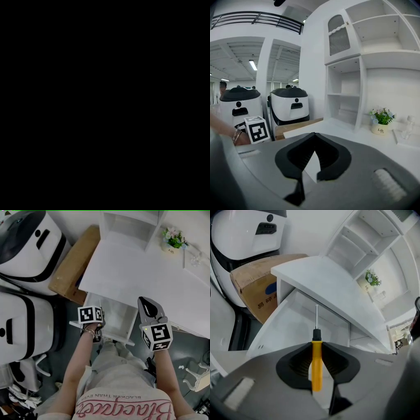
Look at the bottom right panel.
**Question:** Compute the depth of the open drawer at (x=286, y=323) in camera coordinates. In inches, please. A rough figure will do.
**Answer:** Looks like 10 inches.

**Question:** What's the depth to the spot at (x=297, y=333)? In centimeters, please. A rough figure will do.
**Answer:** It's roughly 26 centimeters from the lens.

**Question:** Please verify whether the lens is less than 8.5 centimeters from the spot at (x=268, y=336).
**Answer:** no

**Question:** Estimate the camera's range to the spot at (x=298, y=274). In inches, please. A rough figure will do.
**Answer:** Estimated at 5 inches.

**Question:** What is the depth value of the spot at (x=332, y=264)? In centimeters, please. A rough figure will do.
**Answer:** About 30 centimeters from the camera.

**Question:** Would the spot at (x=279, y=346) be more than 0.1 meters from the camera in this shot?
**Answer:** yes

